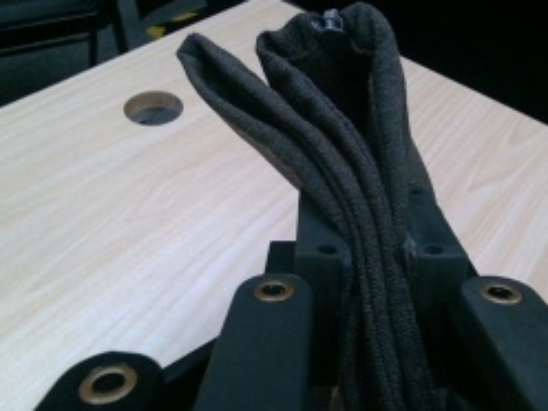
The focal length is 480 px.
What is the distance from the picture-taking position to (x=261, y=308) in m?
0.07

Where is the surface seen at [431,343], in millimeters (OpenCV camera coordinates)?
(28, 24, 82)

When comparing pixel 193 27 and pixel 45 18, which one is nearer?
pixel 193 27

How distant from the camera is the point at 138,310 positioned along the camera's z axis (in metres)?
0.30

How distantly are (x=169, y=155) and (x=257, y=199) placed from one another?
8.3 centimetres

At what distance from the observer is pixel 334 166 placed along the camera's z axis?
0.09 m

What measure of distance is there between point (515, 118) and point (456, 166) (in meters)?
0.11

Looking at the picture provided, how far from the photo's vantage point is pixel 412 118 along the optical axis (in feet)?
1.44

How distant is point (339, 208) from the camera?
0.09 m

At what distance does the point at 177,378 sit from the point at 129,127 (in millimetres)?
368

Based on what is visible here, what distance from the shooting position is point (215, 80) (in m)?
0.11

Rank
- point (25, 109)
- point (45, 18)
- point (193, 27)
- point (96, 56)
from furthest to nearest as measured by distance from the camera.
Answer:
1. point (96, 56)
2. point (45, 18)
3. point (193, 27)
4. point (25, 109)

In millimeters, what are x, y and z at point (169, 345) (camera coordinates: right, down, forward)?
(-59, 80, 282)

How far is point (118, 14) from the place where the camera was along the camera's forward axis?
3.473 ft

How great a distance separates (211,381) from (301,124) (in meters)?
0.06

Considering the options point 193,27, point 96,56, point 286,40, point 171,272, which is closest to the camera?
point 286,40

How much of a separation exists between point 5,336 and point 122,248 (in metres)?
0.08

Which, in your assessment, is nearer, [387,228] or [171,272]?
[387,228]

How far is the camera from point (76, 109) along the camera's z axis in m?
0.42

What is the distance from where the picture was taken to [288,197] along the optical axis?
36.6cm

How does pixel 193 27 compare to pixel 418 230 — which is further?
pixel 193 27

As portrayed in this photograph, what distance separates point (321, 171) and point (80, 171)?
0.32 m

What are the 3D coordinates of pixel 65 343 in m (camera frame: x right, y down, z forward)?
(-0.116, 0.077, 0.281)
